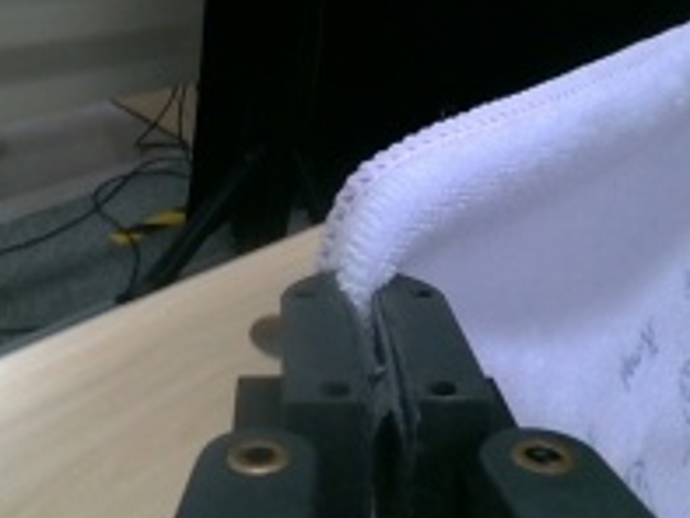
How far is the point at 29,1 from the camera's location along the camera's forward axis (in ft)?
4.817

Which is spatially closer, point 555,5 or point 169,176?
point 555,5

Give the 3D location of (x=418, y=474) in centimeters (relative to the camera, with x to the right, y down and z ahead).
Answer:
(0.7, 2.2, 7.8)

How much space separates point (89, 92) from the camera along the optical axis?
1.682 m

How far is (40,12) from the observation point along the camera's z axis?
58.94 inches

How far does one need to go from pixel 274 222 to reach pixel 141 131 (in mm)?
778

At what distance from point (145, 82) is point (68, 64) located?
0.229 m

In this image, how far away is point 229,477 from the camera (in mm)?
67

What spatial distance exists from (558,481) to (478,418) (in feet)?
0.038

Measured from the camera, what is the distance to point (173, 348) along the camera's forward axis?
0.468 meters

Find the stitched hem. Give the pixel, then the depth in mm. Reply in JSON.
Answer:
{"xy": [366, 274], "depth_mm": 116}

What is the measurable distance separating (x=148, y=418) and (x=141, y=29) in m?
1.487

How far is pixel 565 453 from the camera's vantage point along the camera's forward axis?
72 millimetres

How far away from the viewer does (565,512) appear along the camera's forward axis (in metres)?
0.064

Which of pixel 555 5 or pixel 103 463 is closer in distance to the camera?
pixel 103 463

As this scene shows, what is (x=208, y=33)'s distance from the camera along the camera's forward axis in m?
1.366

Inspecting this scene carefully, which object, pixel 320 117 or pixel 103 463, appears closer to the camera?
pixel 103 463

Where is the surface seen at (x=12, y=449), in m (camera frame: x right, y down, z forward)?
(-0.171, 0.098, 0.375)
